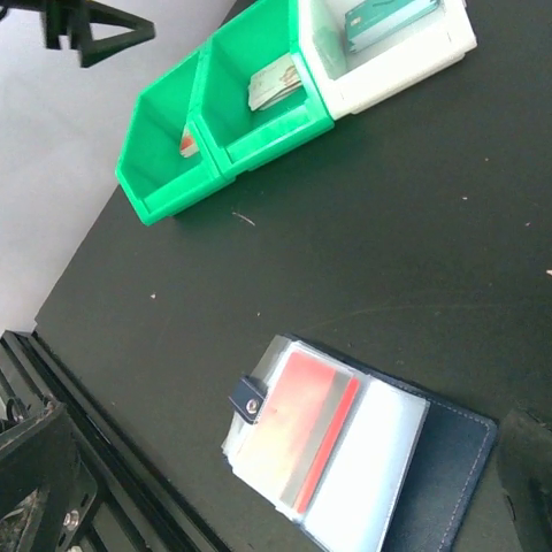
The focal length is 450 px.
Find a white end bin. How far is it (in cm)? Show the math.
Pixel: (353, 81)
Endpoints: (306, 59), (459, 59)
Span in pixels = 459 - 306 = 153 px
Real span: about 12.0 cm
Distance from the camera = focal length * real span / span in pixels = 450 * 12.0 / 153 = 35.3 cm
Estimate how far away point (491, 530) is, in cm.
21.1
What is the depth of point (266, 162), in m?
0.445
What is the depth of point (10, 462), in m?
0.073
